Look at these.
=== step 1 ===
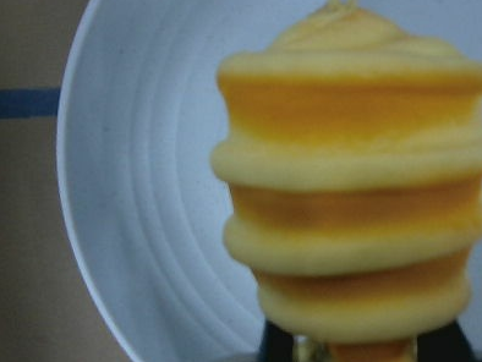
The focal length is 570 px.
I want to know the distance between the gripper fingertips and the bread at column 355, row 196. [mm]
67 millimetres

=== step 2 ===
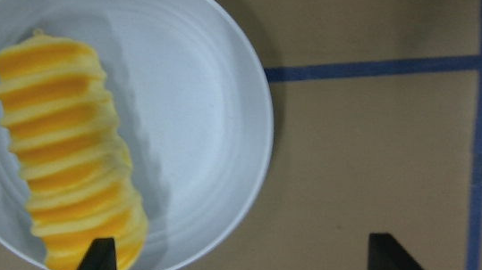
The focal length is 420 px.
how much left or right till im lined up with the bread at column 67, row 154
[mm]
89 millimetres left

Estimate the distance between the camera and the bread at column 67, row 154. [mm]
229 millimetres

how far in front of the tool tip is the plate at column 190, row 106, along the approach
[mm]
117 millimetres

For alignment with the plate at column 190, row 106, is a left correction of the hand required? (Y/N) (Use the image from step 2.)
Y

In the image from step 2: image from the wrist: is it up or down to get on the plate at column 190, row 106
up

